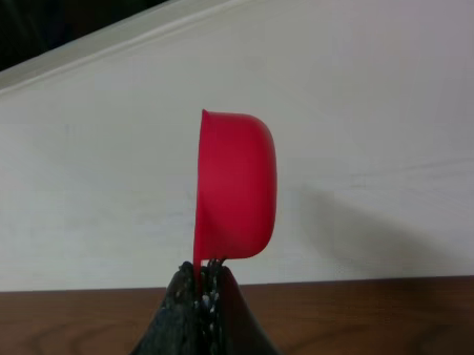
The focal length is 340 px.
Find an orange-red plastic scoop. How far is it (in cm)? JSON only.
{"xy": [235, 210], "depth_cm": 9.3}
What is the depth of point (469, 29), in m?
0.276
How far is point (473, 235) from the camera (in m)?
0.369
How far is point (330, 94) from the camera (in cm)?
32.6
